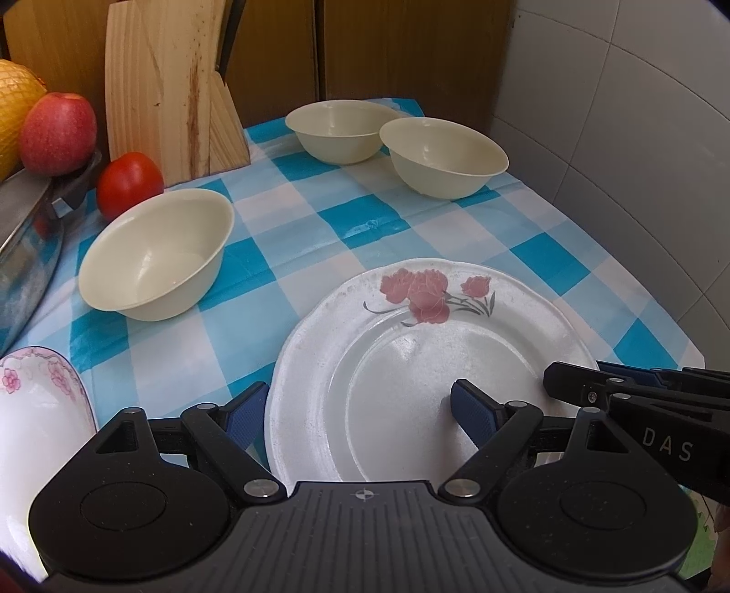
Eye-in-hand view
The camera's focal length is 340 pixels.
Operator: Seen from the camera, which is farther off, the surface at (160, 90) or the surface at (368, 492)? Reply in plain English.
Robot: For the surface at (160, 90) versus the surface at (368, 492), the deeper object is the surface at (160, 90).
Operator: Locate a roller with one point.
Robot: This photo doesn't show any roller.
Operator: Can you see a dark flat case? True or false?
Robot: false
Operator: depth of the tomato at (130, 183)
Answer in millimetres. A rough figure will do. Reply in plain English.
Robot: Along the camera's viewing axis, the tomato at (130, 183) is 232 mm out.
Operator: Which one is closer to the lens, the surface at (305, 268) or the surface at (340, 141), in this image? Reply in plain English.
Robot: Between the surface at (305, 268) and the surface at (340, 141), the one more in the foreground is the surface at (305, 268).
